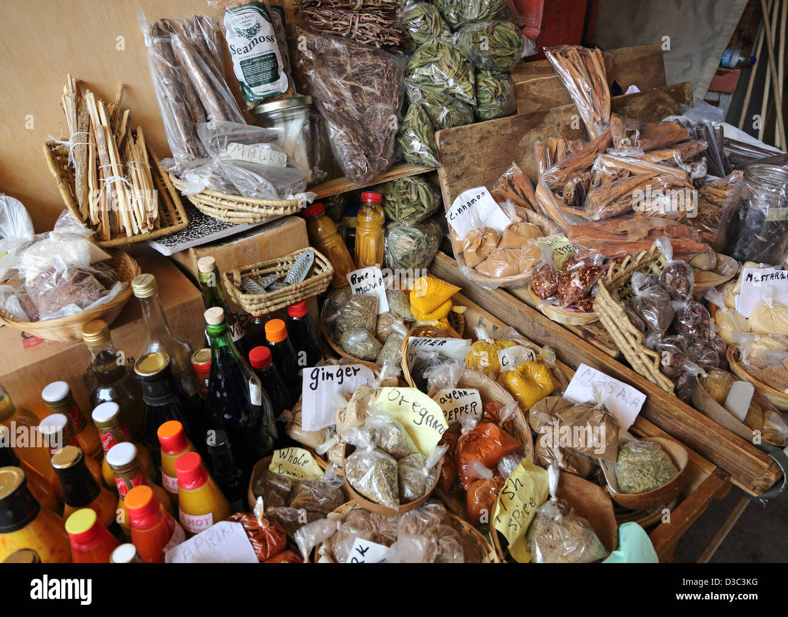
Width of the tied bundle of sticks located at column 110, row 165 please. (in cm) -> 12.5 cm
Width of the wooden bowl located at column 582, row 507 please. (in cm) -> 17.5 cm
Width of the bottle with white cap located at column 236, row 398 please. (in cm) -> 8.9 cm
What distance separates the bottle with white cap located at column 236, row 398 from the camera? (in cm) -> 77.0 cm
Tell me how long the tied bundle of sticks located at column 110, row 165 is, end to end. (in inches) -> 10.9 in
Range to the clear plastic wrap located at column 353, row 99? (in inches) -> 41.1 in
